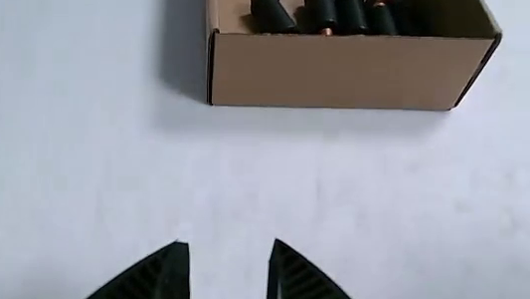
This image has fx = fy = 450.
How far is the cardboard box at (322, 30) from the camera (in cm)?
24.0
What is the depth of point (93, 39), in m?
0.309
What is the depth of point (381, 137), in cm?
26.4
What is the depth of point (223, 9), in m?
0.331
